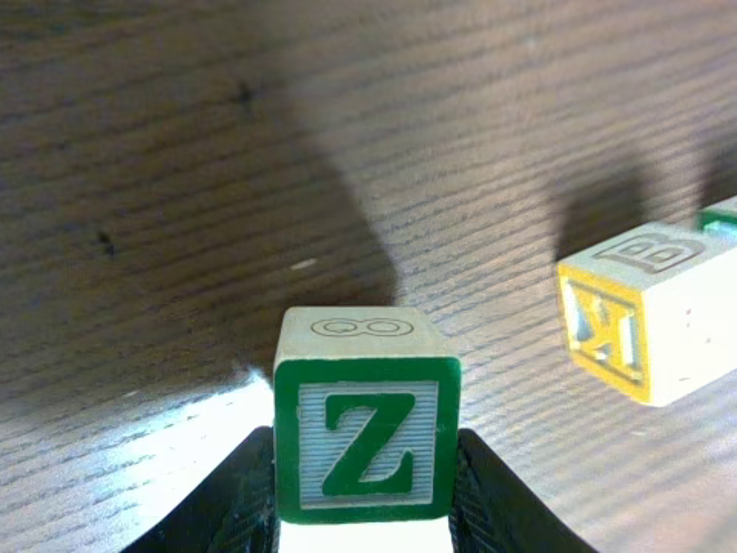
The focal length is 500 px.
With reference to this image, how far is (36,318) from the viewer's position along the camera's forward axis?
0.303ft

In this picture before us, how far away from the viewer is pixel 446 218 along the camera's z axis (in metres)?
0.115

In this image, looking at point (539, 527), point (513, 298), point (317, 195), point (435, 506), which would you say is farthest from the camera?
point (513, 298)

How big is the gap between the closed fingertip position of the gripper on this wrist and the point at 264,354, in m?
0.030

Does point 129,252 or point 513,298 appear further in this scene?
point 513,298

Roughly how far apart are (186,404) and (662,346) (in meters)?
0.102

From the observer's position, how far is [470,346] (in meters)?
0.126

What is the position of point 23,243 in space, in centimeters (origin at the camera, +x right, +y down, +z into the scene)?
(-6.2, -0.6, 8.9)

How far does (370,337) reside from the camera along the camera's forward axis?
0.089 metres

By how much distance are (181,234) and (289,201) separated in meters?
0.022

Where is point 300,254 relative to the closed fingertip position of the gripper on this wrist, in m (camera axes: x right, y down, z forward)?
(-0.012, -0.039, 0.011)

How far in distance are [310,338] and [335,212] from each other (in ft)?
0.101

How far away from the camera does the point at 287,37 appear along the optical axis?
0.094 metres

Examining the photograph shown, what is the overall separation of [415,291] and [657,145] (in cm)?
7.6

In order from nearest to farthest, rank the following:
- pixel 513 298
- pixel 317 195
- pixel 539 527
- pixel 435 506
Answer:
pixel 539 527, pixel 435 506, pixel 317 195, pixel 513 298

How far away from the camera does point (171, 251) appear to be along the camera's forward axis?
3.83 inches

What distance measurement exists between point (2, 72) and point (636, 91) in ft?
0.442

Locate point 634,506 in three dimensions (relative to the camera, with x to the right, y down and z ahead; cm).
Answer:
(8.8, 7.6, 16.5)

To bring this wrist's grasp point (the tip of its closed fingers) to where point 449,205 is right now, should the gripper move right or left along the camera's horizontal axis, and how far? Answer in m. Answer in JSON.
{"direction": "right", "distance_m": 0.020}

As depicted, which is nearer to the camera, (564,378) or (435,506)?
(435,506)

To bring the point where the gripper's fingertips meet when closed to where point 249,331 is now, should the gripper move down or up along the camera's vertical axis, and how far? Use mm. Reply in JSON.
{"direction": "up", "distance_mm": 22}

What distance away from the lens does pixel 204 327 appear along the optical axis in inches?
4.06

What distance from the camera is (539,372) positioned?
13.6 cm

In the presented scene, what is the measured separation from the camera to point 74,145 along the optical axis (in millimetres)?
87

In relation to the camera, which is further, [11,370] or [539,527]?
[11,370]

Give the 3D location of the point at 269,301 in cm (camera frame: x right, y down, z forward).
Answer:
(-2.1, 0.5, 10.6)

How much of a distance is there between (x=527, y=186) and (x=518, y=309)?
1.23 inches
